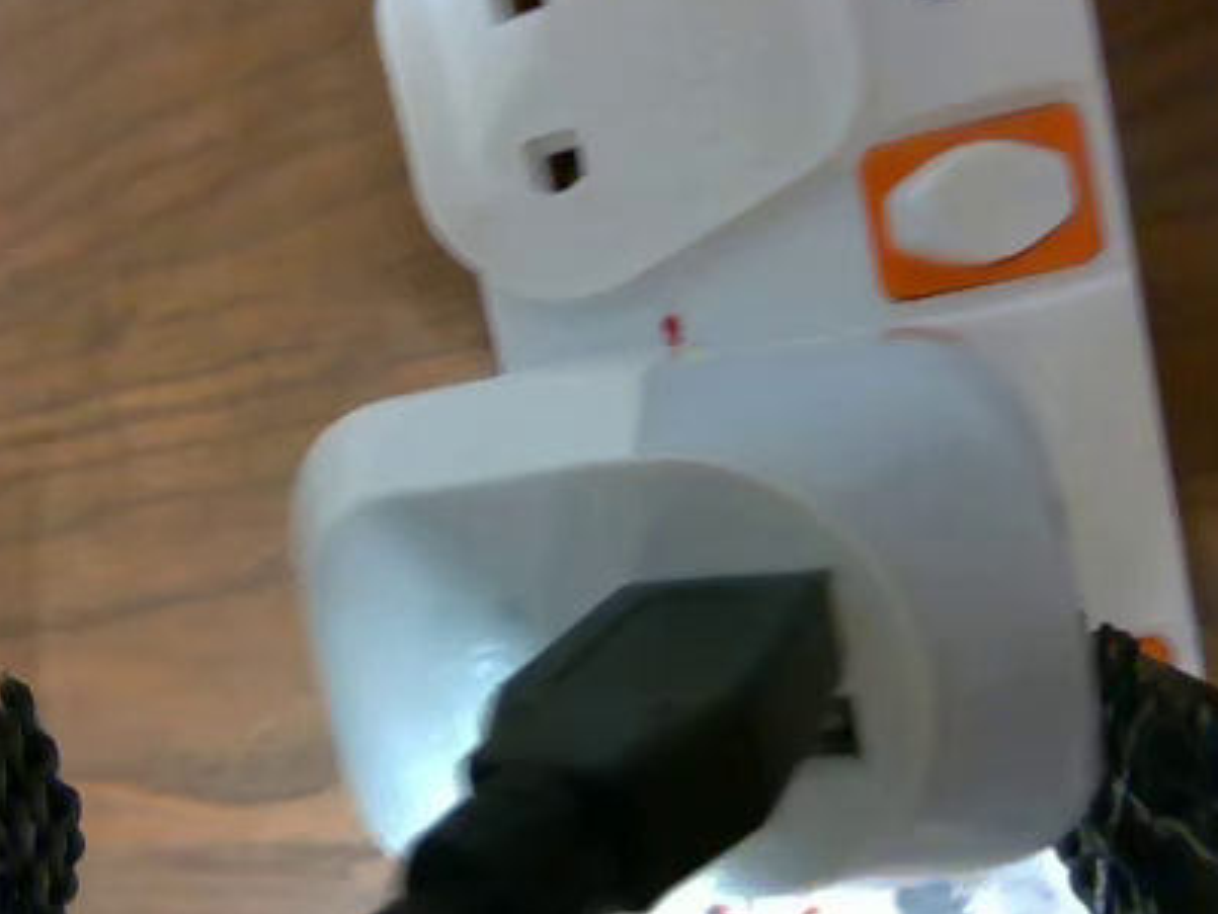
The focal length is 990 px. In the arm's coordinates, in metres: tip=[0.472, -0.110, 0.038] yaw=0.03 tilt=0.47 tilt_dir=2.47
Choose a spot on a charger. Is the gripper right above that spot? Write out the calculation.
Charger: pixel (657, 721)
Spot straight below the gripper: (514, 764)
Offset right in the image ≈ 0.023 m
Offset up in the image ≈ 0.023 m
Image right, in the arm's axes = (cos(yaw), sin(yaw)) = (cos(0.03), sin(0.03)) = (1.000, 0.030)
Image up, in the arm's axes = (-sin(yaw), cos(yaw)) = (-0.030, 1.000)
Move = offset right × image right + offset up × image up = 0.023 × (1.000, 0.030) + 0.023 × (-0.030, 1.000) = (0.022, 0.024) m
Goal = tip + move = (0.472, -0.110) + (0.022, 0.024) = (0.494, -0.086) m
Distance to move = √(0.022² + 0.024²) = 0.033 m
Lined up (within 0.02 m)? 0.033 ≥ 0.02, so no
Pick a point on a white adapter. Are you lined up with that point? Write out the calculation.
White adapter: pixel (745, 59)
Spot straight below the gripper: (514, 764)
Offset right in the image ≈ 0.017 m
Offset up in the image ≈ 0.068 m
Image right, in the arm's axes = (cos(yaw), sin(yaw)) = (cos(0.03), sin(0.03)) = (1.000, 0.030)
Image up, in the arm's axes = (-sin(yaw), cos(yaw)) = (-0.030, 1.000)
Move = offset right × image right + offset up × image up = 0.017 × (1.000, 0.030) + 0.068 × (-0.030, 1.000) = (0.015, 0.069) m
Goal = tip + move = (0.472, -0.110) + (0.015, 0.069) = (0.487, -0.041) m
Distance to move = √(0.015² + 0.069²) = 0.071 m
Lined up (within 0.02 m)? 0.071 ≥ 0.02, so no
